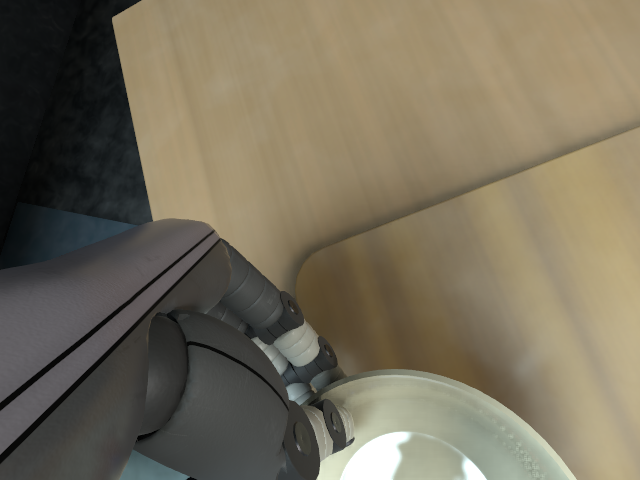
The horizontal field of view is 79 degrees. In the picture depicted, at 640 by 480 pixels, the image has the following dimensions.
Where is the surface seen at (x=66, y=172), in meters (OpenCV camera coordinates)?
(-0.561, -0.149, 0.856)

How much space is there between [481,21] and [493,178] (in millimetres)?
117

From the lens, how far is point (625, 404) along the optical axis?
8.01 inches

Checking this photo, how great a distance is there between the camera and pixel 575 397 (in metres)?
0.210

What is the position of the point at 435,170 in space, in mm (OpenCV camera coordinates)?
(79, -48, 266)

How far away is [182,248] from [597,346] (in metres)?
0.225

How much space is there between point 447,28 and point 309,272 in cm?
20.3

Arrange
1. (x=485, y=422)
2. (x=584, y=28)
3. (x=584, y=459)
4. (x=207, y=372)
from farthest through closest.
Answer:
(x=584, y=28), (x=584, y=459), (x=485, y=422), (x=207, y=372)

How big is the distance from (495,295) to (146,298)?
0.687ft

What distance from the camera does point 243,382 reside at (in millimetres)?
79

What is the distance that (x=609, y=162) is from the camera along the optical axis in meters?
0.226

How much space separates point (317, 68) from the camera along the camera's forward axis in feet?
1.005

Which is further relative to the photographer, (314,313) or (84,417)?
(314,313)

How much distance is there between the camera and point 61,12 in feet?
2.979

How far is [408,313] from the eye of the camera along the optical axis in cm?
24.2

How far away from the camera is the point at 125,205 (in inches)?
31.25

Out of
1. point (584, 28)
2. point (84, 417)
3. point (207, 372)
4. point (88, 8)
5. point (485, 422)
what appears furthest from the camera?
point (88, 8)

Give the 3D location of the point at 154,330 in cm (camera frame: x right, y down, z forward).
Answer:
(-3.1, 1.7, 7.3)

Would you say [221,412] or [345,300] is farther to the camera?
[345,300]

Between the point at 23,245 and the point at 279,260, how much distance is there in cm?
83.7

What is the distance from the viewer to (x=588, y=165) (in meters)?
0.229

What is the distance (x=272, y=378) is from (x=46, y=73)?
3.630 feet

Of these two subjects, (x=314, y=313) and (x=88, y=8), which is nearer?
(x=314, y=313)
